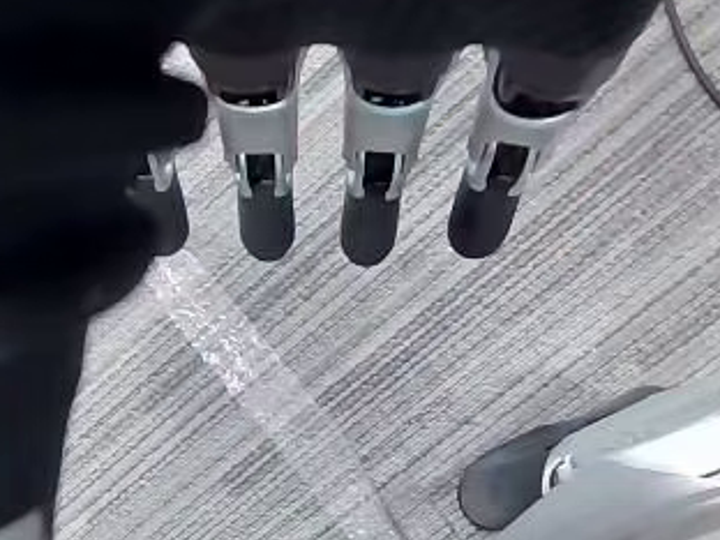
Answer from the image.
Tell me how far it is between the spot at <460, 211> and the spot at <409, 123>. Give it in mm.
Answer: 42 millimetres
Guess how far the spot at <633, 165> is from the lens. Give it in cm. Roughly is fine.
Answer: 61 centimetres
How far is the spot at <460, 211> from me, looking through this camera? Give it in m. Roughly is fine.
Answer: 0.19 metres
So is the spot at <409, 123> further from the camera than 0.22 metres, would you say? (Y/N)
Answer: N
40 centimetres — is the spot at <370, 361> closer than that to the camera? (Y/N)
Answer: N
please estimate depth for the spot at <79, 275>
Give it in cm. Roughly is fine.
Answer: 6 centimetres
